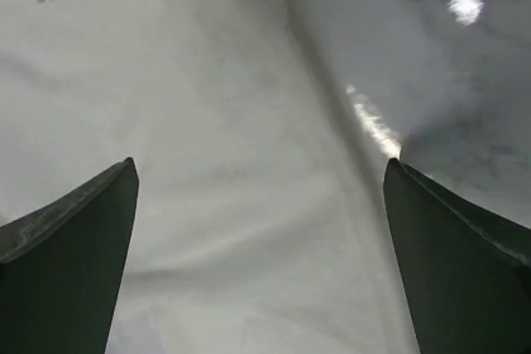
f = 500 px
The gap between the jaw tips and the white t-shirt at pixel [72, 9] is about 125 mm.
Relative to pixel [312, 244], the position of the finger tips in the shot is higher.
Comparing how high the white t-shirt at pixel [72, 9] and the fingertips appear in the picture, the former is higher.
